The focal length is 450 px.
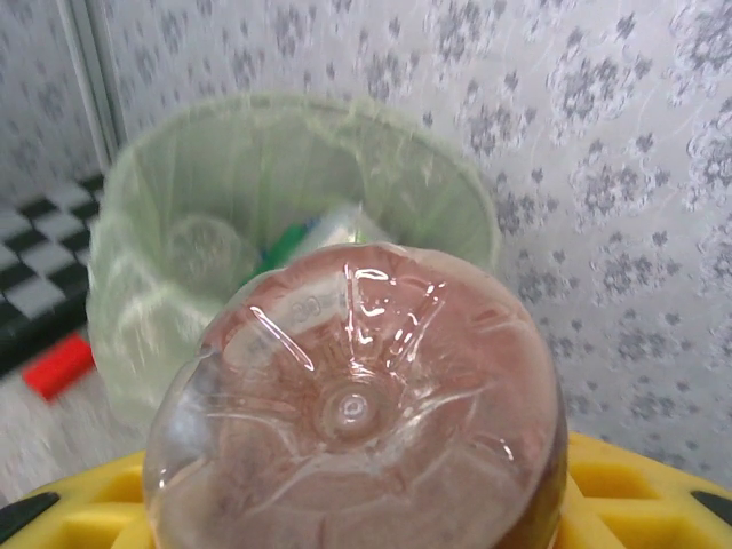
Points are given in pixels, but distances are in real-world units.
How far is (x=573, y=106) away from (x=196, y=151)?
305 mm

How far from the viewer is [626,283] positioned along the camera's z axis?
42.0 centimetres

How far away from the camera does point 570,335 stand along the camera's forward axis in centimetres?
48.6

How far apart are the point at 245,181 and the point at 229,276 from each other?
0.11 m

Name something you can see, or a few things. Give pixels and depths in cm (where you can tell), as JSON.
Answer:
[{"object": "bagged bin", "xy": [286, 217], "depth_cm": 47.1}, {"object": "clear brownish bottle", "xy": [355, 412]}]

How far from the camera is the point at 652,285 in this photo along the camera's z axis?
0.41 meters

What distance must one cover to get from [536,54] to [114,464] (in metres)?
0.39

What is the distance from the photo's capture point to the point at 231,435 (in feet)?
0.20

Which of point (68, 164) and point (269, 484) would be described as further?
point (68, 164)

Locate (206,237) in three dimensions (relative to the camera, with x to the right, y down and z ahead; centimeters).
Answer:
(-12.7, -3.0, 35.1)

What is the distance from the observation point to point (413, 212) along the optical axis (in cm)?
41.4

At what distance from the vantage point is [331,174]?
0.43m

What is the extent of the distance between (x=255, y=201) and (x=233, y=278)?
11.0 centimetres

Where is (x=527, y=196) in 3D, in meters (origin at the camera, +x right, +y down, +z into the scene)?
(0.152, -0.075, 0.423)

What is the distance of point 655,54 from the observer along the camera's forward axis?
31.3 centimetres

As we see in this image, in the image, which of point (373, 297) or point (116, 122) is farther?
point (116, 122)

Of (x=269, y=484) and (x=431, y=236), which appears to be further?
(x=431, y=236)

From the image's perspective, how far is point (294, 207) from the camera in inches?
18.27
